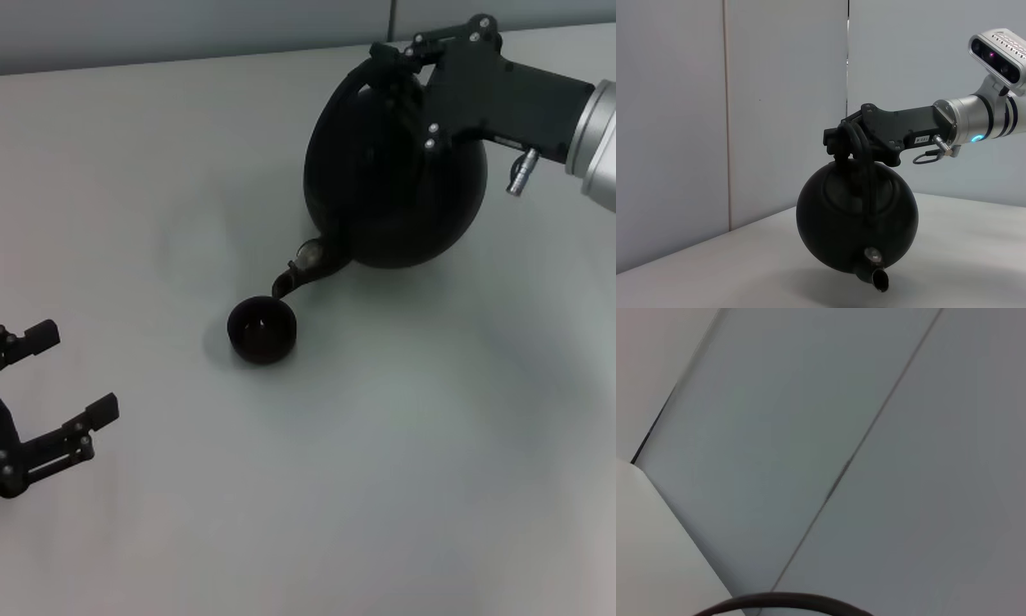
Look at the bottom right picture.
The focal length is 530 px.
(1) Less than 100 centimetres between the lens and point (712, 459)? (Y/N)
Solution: Y
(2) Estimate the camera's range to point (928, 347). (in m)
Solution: About 0.529 metres from the camera.
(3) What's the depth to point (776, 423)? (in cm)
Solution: I'd say 64.6 centimetres.
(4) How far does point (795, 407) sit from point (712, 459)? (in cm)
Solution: It's about 15.2 centimetres.
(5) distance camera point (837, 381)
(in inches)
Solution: Point (837, 381) sits about 23.5 inches away.
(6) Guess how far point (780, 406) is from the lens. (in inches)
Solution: Looks like 25.6 inches.
